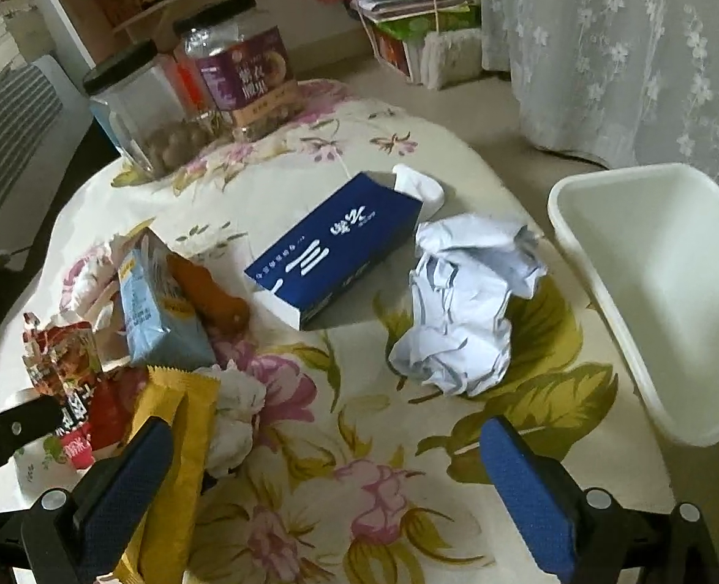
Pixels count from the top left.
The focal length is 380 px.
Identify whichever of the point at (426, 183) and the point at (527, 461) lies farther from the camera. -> the point at (426, 183)
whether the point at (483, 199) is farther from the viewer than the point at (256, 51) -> no
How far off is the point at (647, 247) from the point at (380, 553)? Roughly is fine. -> 40 cm
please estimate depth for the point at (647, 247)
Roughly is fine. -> 33 cm
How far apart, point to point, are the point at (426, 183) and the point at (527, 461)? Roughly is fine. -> 23 cm
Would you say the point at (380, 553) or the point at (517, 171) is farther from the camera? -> the point at (517, 171)
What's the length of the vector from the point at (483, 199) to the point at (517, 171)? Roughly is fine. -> 47 cm
